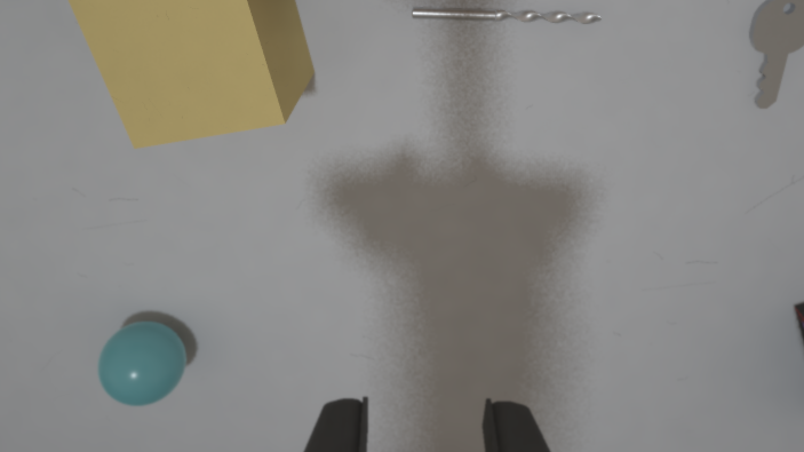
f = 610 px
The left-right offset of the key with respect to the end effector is 13.3 centimeters to the right.
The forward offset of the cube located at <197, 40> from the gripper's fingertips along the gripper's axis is 11.3 centimeters.
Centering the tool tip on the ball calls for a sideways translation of 12.5 centimeters to the left.
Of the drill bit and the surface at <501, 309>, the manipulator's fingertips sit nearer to the drill bit.
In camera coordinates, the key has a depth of 22.5 centimeters.
